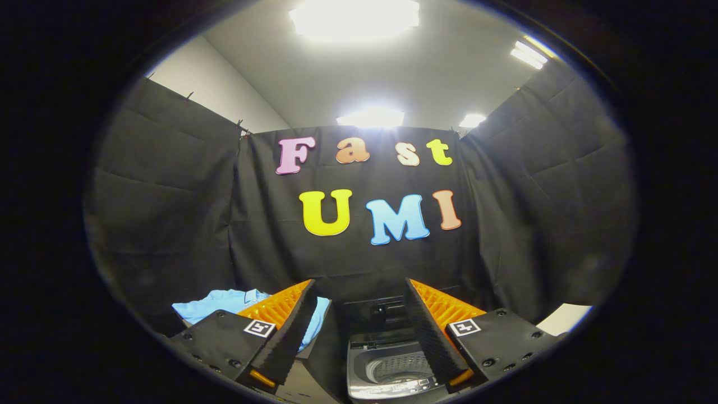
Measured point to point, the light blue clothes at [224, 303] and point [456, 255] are 122.9 centimeters apart.
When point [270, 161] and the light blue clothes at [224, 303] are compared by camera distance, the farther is point [270, 161].
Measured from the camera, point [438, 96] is 210.7 centimeters away.
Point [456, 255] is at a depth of 105.8 centimeters.
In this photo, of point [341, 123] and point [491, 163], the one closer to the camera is point [491, 163].
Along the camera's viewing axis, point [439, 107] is 240.4 centimeters out.
